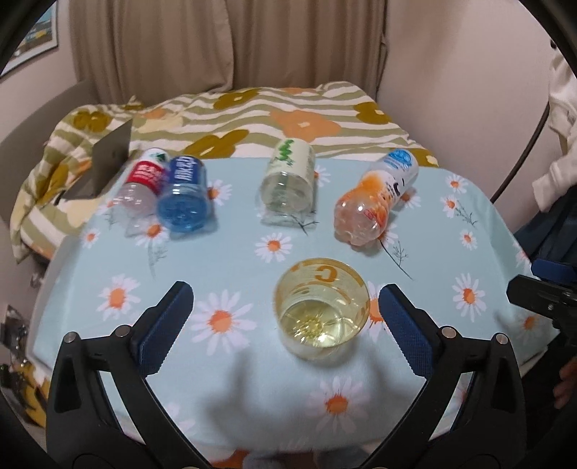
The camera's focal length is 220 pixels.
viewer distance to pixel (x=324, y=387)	14.9 cm
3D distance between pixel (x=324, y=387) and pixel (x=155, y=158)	35.0 cm
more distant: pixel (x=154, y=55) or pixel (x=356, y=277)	Pixel (x=154, y=55)
